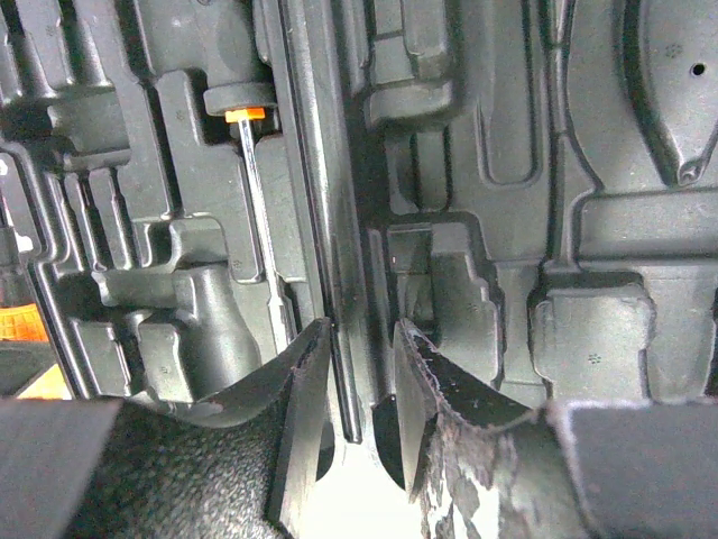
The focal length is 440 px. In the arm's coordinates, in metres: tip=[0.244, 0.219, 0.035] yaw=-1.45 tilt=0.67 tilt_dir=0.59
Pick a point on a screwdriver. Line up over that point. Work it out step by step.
Screwdriver: pixel (281, 308)
Where the gripper would land: (360, 329)
Offset right in the image ≈ -0.035 m
Offset up in the image ≈ 0.000 m
Image right, in the arm's axes = (cos(yaw), sin(yaw)) = (cos(-1.45), sin(-1.45)) = (0.121, -0.993)
Image up, in the arm's axes = (-sin(yaw), cos(yaw)) = (0.993, 0.121)
Move = offset right × image right + offset up × image up = -0.035 × (0.121, -0.993) + 0.000 × (0.993, 0.121) = (-0.004, 0.035) m
New position = tip + move = (0.244, 0.219) + (-0.004, 0.035) = (0.240, 0.254) m
Length of the move = √((-0.004)² + 0.035²) = 0.035 m
Already lined up (within 0.02 m)? 0.035 ≥ 0.02, so no
